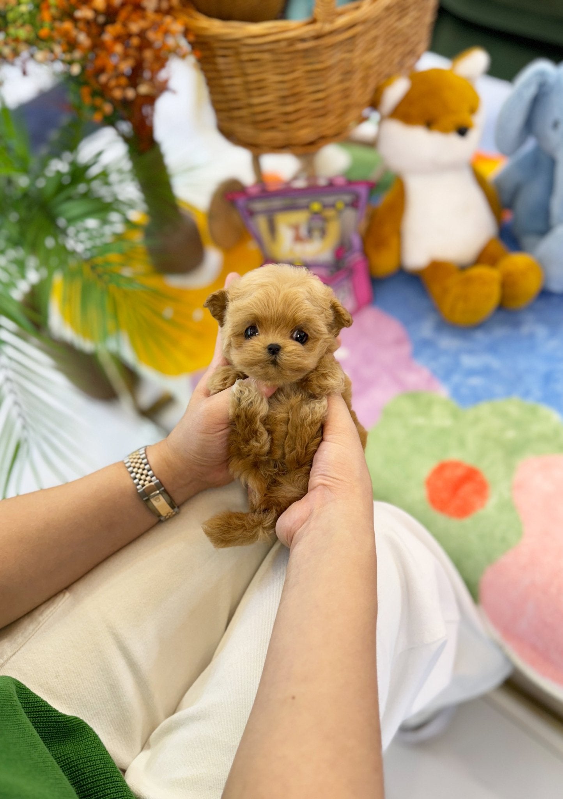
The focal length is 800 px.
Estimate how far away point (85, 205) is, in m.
0.793
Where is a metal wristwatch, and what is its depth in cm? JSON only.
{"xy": [150, 486], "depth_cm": 56.4}
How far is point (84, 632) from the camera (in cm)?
54.2
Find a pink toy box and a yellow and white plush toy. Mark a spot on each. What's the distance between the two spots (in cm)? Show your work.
Pink toy box: pixel (313, 231), depth ~ 87.0 cm
Yellow and white plush toy: pixel (443, 196), depth ~ 88.7 cm
Offset across the image ~ 15.1 cm
Depth offset = 88.7 - 87.0 = 1.7 cm
Total distance = sqrt(offset across the image**2 + depth offset**2) = sqrt(15.1**2 + 1.7**2) = 15.2 cm
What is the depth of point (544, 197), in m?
0.905
